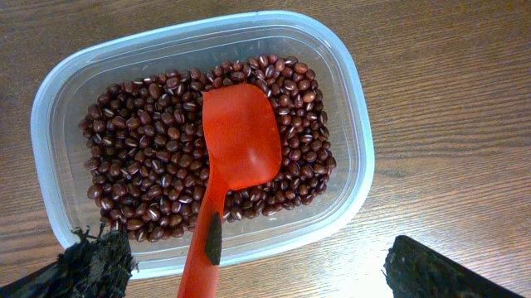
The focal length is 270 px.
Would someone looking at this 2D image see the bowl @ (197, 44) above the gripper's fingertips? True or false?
true
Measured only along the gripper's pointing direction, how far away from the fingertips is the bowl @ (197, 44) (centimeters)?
approximately 7 centimeters
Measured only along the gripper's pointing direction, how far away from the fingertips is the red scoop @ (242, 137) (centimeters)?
approximately 5 centimeters
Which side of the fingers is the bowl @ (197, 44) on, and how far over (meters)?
left: 0.03 meters
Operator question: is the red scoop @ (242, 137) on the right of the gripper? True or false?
false
